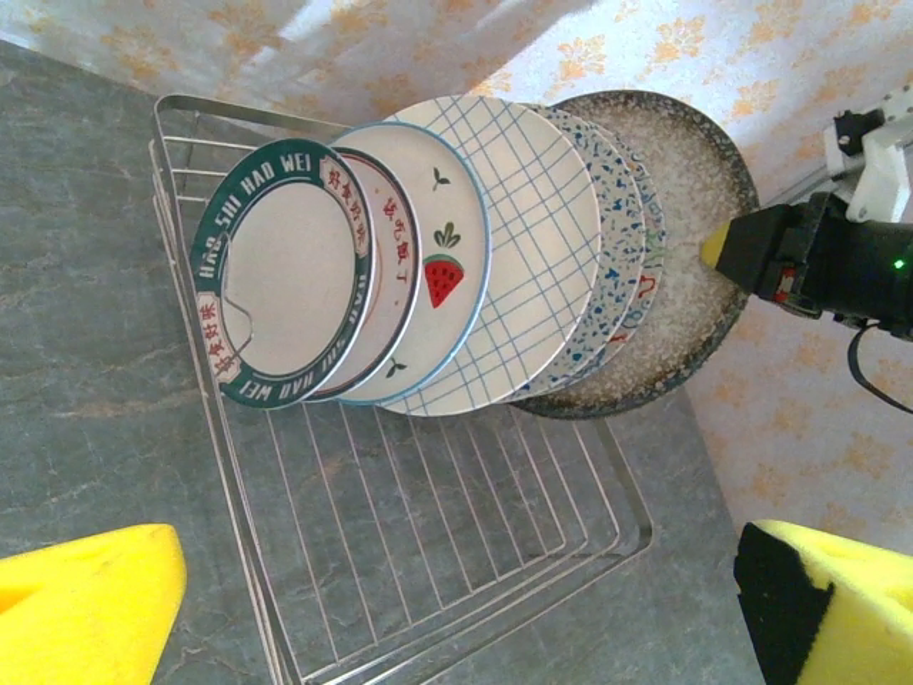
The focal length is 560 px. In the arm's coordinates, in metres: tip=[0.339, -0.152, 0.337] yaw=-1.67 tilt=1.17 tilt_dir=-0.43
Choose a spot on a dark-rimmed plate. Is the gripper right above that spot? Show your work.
Dark-rimmed plate: pixel (278, 271)
Where the gripper would land: (117, 674)
Offset right in the picture ≈ 0.015 m
Offset up in the picture ≈ 0.235 m
Picture right, in the arm's axes = (cos(yaw), sin(yaw)) = (cos(-1.67), sin(-1.67)) = (-0.099, -0.995)
Picture up, in the arm's axes = (-sin(yaw), cos(yaw)) = (0.995, -0.099)
Move = offset right * picture right + offset up * picture up = 0.015 * (-0.099, -0.995) + 0.235 * (0.995, -0.099) = (0.232, -0.038) m
Goal = tip + move = (0.339, -0.152) + (0.232, -0.038) = (0.571, -0.190) m
Length of the move = sqrt(0.232^2 + (-0.038)^2) = 0.235 m
Lined up (within 0.02 m)? 0.235 >= 0.02, so no
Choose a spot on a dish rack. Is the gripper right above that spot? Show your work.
Dish rack: pixel (428, 535)
Where the gripper would land: (117, 674)
Offset right in the picture ≈ 0.202 m
Offset up in the picture ≈ 0.108 m
Picture right, in the arm's axes = (cos(yaw), sin(yaw)) = (cos(-1.67), sin(-1.67)) = (-0.099, -0.995)
Picture up, in the arm's axes = (-sin(yaw), cos(yaw)) = (0.995, -0.099)
Move = offset right * picture right + offset up * picture up = 0.202 * (-0.099, -0.995) + 0.108 * (0.995, -0.099) = (0.087, -0.212) m
Goal = tip + move = (0.339, -0.152) + (0.087, -0.212) = (0.426, -0.364) m
Length of the move = sqrt(0.087^2 + (-0.212)^2) = 0.229 m
Lined up (within 0.02 m)? 0.229 >= 0.02, so no
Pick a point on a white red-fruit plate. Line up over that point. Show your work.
White red-fruit plate: pixel (447, 266)
Where the gripper would land: (117, 674)
Offset right in the picture ≈ 0.108 m
Offset up in the picture ≈ 0.237 m
Picture right, in the arm's axes = (cos(yaw), sin(yaw)) = (cos(-1.67), sin(-1.67)) = (-0.099, -0.995)
Picture up, in the arm's axes = (-sin(yaw), cos(yaw)) = (0.995, -0.099)
Move = offset right * picture right + offset up * picture up = 0.108 * (-0.099, -0.995) + 0.237 * (0.995, -0.099) = (0.225, -0.131) m
Goal = tip + move = (0.339, -0.152) + (0.225, -0.131) = (0.564, -0.283) m
Length of the move = sqrt(0.225^2 + (-0.131)^2) = 0.260 m
Already lined up (within 0.02 m)? 0.260 >= 0.02, so no
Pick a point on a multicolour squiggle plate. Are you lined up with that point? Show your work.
Multicolour squiggle plate: pixel (651, 287)
Where the gripper would land: (117, 674)
Offset right in the picture ≈ 0.258 m
Offset up in the picture ≈ 0.253 m
Picture right, in the arm's axes = (cos(yaw), sin(yaw)) = (cos(-1.67), sin(-1.67)) = (-0.099, -0.995)
Picture up, in the arm's axes = (-sin(yaw), cos(yaw)) = (0.995, -0.099)
Move = offset right * picture right + offset up * picture up = 0.258 * (-0.099, -0.995) + 0.253 * (0.995, -0.099) = (0.226, -0.282) m
Goal = tip + move = (0.339, -0.152) + (0.226, -0.282) = (0.565, -0.434) m
Length of the move = sqrt(0.226^2 + (-0.282)^2) = 0.361 m
Lined up (within 0.02 m)? 0.361 >= 0.02, so no
